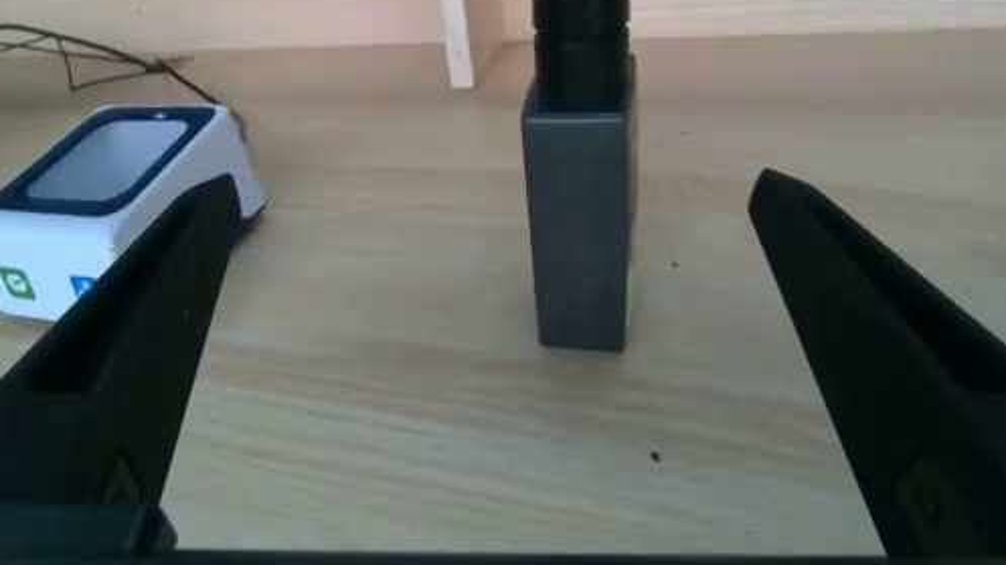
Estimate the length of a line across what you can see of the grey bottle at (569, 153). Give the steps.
True size ≈ 3.5 cm
Edges: (523, 153), (634, 153)
Apparent size = 634 - 523 = 111 px
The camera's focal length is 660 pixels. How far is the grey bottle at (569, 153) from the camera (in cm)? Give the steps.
Distance from the camera = focal length · true size / apparent size = 660 · 3.5 / 111 = 20.8 cm
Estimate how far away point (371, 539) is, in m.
0.21
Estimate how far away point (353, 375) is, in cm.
26.6
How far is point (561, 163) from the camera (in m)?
0.21
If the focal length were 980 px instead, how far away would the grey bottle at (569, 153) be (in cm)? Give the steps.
Distance from the camera = focal length · true size / apparent size = 980 · 3.5 / 111 = 30.9 cm
